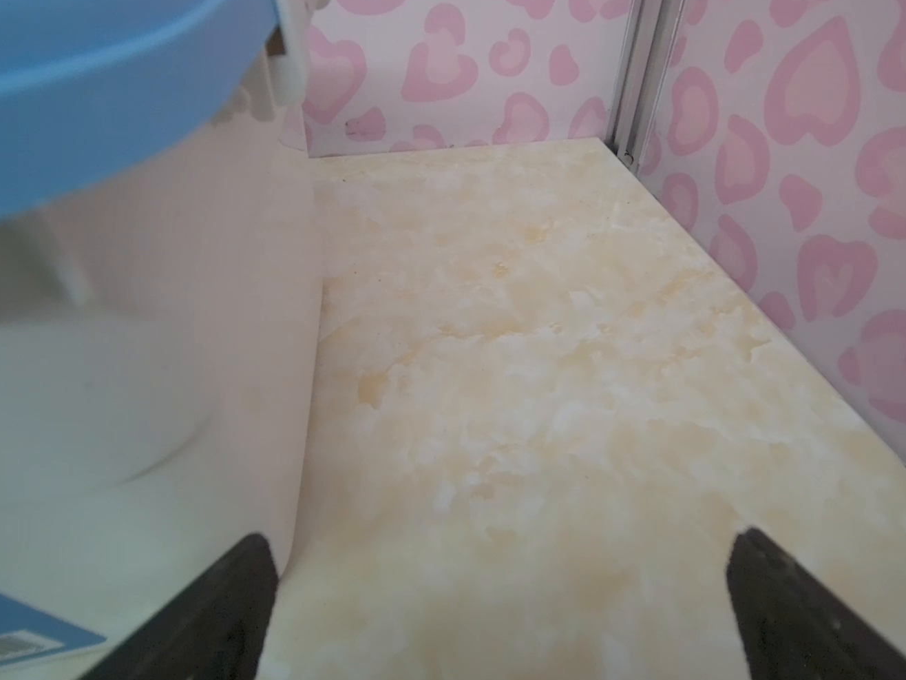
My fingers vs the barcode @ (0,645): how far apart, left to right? Around 14.0 centimeters to the left.
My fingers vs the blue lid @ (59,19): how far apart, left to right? Around 4.5 centimeters to the left.
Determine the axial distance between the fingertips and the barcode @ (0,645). The barcode @ (0,645): 1.5 centimeters.
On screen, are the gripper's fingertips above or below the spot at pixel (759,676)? The gripper's fingertips appear above the spot at pixel (759,676) in the photo.
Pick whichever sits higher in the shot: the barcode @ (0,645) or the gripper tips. The gripper tips are higher in the shot.
